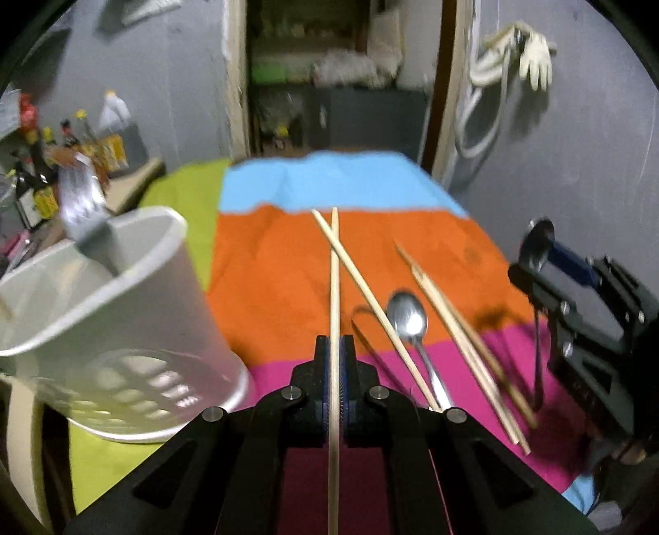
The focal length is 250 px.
From where the picture was taken, the pale wooden chopstick @ (334, 288) is about 137 millimeters away.
The range offset of pixel (400, 172) beyond pixel (417, 260) is 130 millimeters.
The straight-line distance between the pale wooden chopstick @ (334, 288) and pixel (426, 119) is 1288 millimeters.
The depth of the white plastic holder @ (124, 321) is 62 millimeters.
The extra depth of pixel (353, 228) over pixel (322, 377) is 200 millimeters.
